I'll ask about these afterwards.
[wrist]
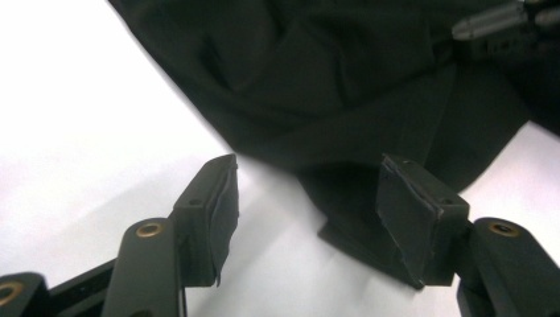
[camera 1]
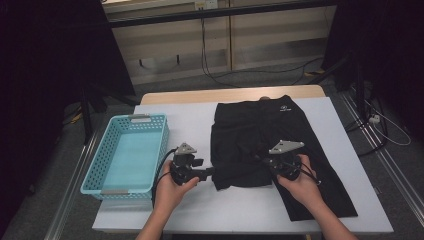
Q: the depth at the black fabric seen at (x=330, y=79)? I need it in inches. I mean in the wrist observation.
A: 7.2
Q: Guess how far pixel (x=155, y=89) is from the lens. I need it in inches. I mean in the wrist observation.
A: 6.2
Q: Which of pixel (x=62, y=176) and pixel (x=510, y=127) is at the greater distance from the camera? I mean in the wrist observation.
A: pixel (x=510, y=127)
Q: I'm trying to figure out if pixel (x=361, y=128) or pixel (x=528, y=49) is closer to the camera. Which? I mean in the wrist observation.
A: pixel (x=361, y=128)
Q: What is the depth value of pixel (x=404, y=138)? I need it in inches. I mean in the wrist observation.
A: 6.8
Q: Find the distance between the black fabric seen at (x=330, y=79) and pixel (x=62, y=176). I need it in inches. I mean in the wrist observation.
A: 6.0
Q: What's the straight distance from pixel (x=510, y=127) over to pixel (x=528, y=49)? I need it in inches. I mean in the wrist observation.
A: 2.1
